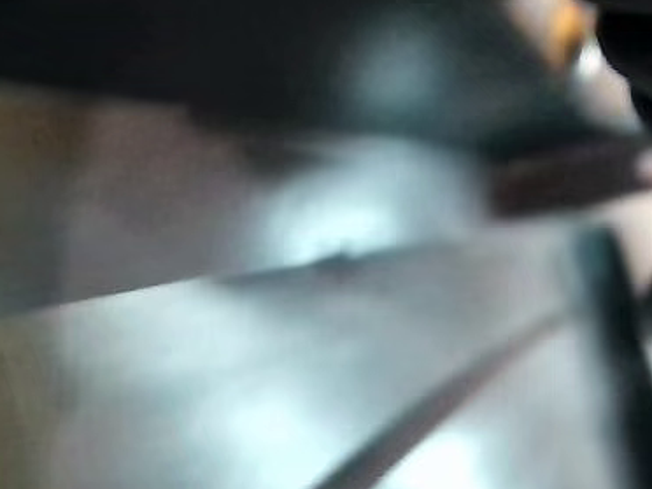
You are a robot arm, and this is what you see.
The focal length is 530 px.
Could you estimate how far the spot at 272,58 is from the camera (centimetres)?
About 9.4 cm.
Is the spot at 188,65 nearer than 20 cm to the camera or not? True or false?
True.
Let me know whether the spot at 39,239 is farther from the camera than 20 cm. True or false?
False.
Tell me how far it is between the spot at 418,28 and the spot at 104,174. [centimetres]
About 6.2 cm.
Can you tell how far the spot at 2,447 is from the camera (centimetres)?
About 8.4 cm.
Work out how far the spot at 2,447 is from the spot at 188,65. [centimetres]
About 6.2 cm.
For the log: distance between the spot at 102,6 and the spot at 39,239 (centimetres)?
About 3.8 cm.
